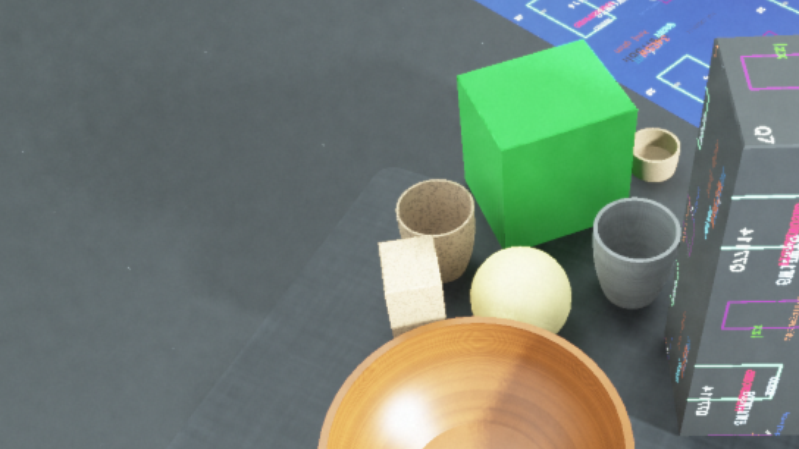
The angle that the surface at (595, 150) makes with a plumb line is 0°.
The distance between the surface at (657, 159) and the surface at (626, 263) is 0.139 m.
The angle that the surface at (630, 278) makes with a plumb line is 4°.
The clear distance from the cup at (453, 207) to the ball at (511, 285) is 0.019 m.
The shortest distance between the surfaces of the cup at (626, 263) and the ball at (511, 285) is 0.020 m.
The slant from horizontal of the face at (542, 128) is 1°.
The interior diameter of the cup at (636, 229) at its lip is 0.044 m.
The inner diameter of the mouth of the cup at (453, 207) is 0.043 m.
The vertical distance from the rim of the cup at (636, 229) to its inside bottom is 0.049 m.
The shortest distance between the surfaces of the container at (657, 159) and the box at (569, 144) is 0.020 m.
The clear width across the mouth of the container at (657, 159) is 0.030 m.
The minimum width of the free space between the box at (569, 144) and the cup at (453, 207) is 0.016 m.
